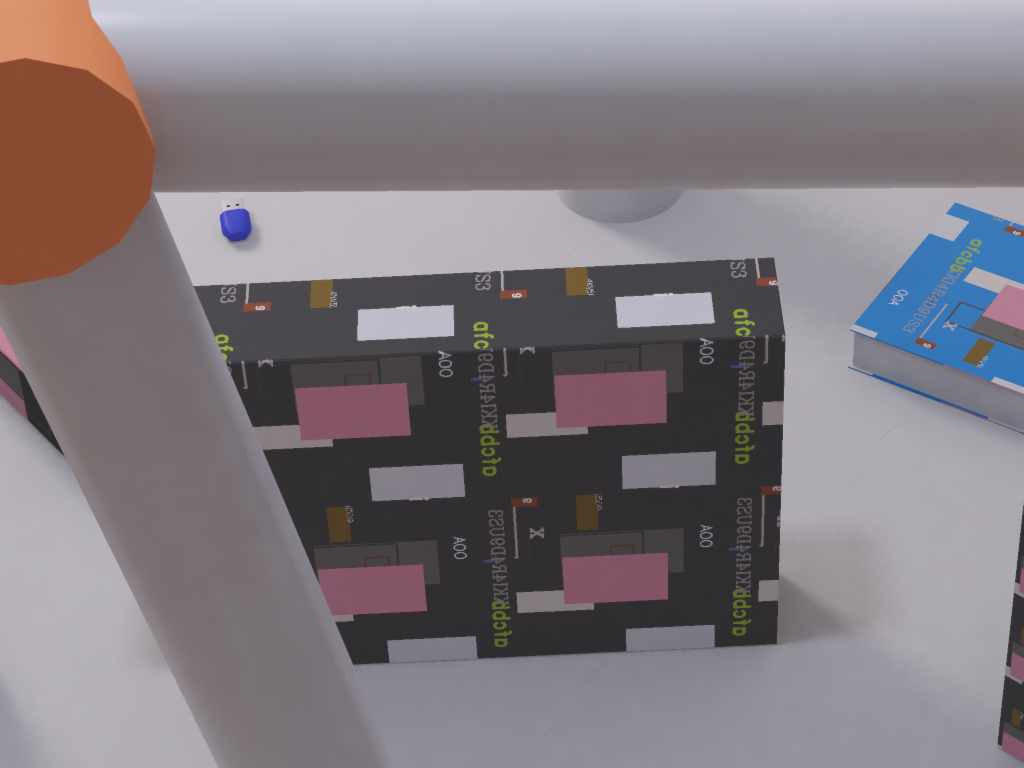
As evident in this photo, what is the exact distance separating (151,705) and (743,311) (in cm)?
34.1

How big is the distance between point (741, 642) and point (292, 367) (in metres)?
0.27

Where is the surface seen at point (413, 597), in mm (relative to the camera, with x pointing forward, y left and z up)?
(1319, 46, -99)

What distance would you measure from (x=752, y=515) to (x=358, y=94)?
52.2 centimetres

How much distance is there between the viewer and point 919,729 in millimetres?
1305

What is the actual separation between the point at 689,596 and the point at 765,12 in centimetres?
51.7

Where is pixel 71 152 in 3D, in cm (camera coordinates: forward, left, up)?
(78.4, 12.1, 6.4)

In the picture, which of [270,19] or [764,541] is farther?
[764,541]

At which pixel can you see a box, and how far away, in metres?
(525, 452), 1.259 metres

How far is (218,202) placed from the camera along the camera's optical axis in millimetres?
1616

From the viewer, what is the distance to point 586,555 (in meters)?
1.30

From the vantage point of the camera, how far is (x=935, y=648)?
134.1 centimetres

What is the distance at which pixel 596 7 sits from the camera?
0.84 m

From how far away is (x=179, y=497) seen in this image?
89.4 cm

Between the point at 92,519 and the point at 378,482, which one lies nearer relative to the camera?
the point at 378,482

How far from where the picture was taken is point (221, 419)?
2.927 ft

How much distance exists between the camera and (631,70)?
83.0 cm

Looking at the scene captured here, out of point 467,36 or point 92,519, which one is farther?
point 92,519
